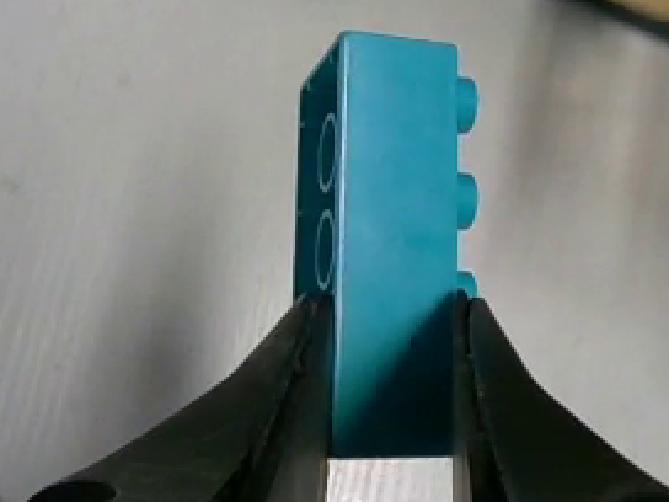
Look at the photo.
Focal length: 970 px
Query: Where along the depth axis is the brick at <389, 175>, counting from the camera?
Result: 5.6 inches
Query: Distance of the spot at <566, 417> from camera < 2.4 inches? (Y/N)
Result: N
Query: How far away from the viewer does the spot at <183, 15> sit?
Result: 12.7 inches
Query: How far away from the viewer does the spot at <389, 466> sit?
Result: 11.7 inches
Query: Depth to the spot at <210, 215>, please.
Result: 12.1 inches
Query: Quick one: depth of the spot at <234, 227>?
Result: 12.1 inches
Query: What's the z-distance of the spot at <498, 139> from the camera?
Result: 13.2 inches
Query: How much distance lies between the brick at <389, 175> and the spot at <566, 417>, point to point?
Result: 2.2 inches
